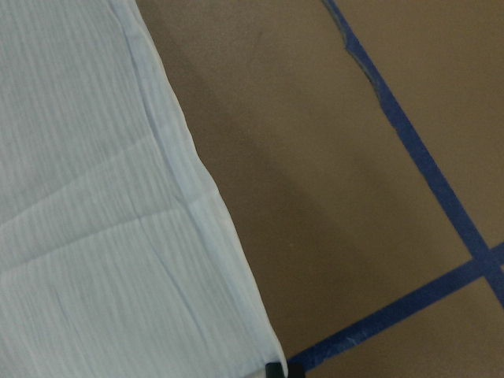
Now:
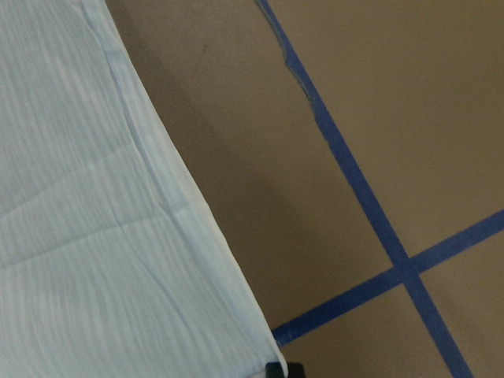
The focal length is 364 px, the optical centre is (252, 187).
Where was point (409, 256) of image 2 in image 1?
[490, 247]
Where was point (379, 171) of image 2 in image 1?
[452, 157]
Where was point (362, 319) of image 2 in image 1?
[441, 315]
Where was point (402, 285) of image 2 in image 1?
[483, 278]
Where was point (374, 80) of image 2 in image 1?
[442, 61]
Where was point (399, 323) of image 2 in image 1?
[482, 318]
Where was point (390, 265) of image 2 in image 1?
[469, 257]
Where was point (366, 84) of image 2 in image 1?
[433, 66]
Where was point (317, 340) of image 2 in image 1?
[394, 338]
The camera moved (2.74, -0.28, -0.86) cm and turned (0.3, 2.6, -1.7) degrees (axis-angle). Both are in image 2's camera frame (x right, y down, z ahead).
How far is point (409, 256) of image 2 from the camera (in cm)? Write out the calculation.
In image 1: (490, 247)
Lens distortion: small
With the camera's turn undone = (490, 247) rotated by (-0.3, -2.6, 1.7) degrees = (465, 254)
Shift in x = 465 - 409 = 56 px
Pixels from centre = 465 - 252 = 213 px
Depth = (focal length * move right - pixels from centre * move ahead) / shift = (364 * 2.74 - 213 * (-0.86)) / 56 = (997.36 - (-183.18)) / 56 = 1180.54 / 56 = 21.1 cm
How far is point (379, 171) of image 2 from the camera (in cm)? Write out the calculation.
In image 1: (452, 157)
Lens distortion: small
With the camera's turn undone = (452, 157) rotated by (-0.3, -2.6, 1.7) degrees = (432, 165)
Shift in x = 432 - 379 = 53 px
Pixels from centre = 432 - 252 = 180 px
Depth = (focal length * move right - pixels from centre * move ahead) / shift = (364 * 2.74 - 180 * (-0.86)) / 53 = (997.36 - (-154.8)) / 53 = 1152.16 / 53 = 21.7 cm
